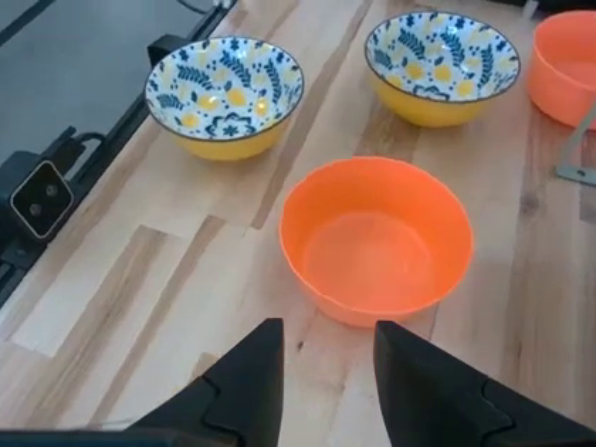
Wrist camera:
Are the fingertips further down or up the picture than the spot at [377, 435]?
In the picture, the fingertips appear further up.
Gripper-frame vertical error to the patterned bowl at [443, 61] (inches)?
It's 3.1 inches up.
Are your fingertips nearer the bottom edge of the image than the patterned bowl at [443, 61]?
Yes.
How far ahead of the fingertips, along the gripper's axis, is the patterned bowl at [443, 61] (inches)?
Roughly 13.9 inches.
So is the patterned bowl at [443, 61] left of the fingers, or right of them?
Should be right.
